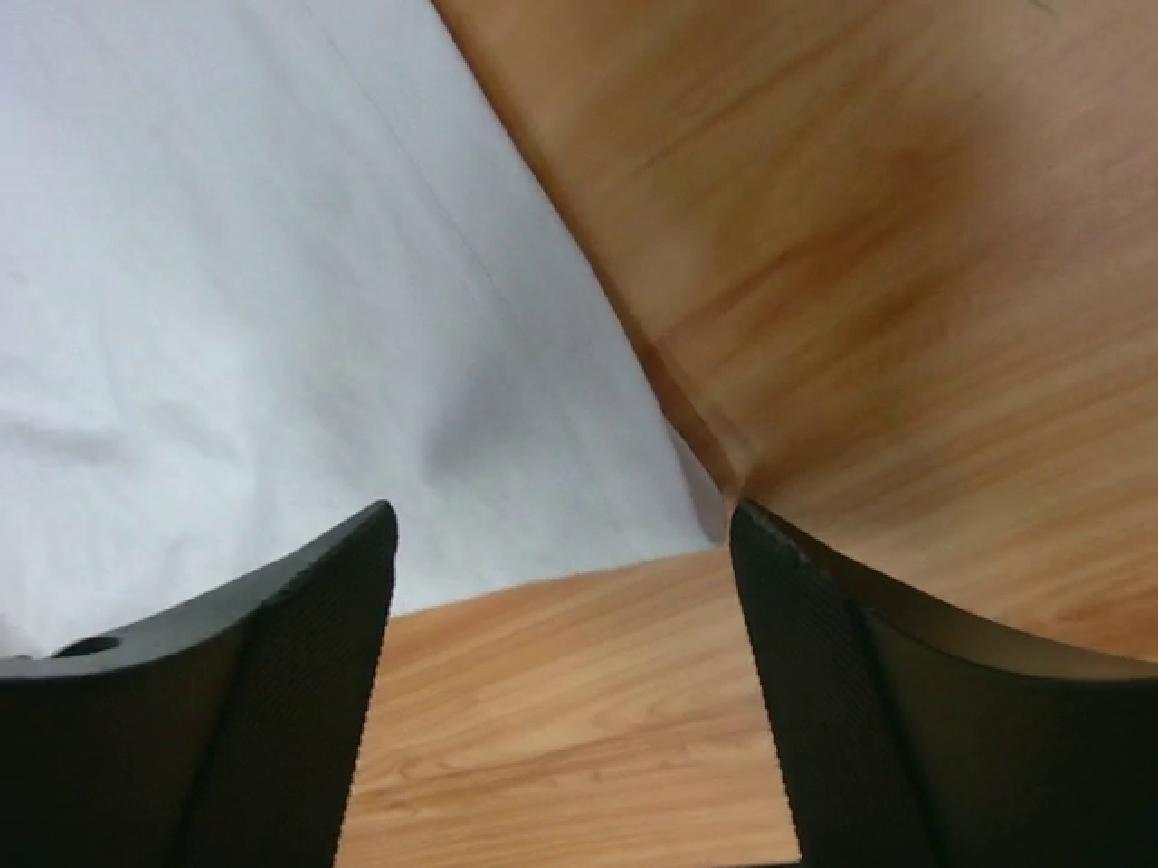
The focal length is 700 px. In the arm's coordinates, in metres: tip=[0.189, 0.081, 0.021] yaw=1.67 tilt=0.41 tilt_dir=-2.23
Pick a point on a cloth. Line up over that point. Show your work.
Cloth: pixel (299, 297)
Spot straight below the gripper: (583, 492)
Error right in the picture ~ -0.065 m
Error up in the picture ~ 0.040 m
Picture right, in the arm's axes = (cos(yaw), sin(yaw)) = (cos(1.67), sin(1.67)) = (-0.099, 0.995)
Picture up, in the arm's axes = (-sin(yaw), cos(yaw)) = (-0.995, -0.099)
Move = error right * picture right + error up * picture up = -0.065 * (-0.099, 0.995) + 0.040 * (-0.995, -0.099) = (-0.033, -0.069) m
New position = tip + move = (0.189, 0.081) + (-0.033, -0.069) = (0.156, 0.012) m
Length of the move = sqrt((-0.033)**2 + (-0.069)**2) = 0.076 m
Lined up before the move (within 0.02 m)? 0.076 >= 0.02, so no
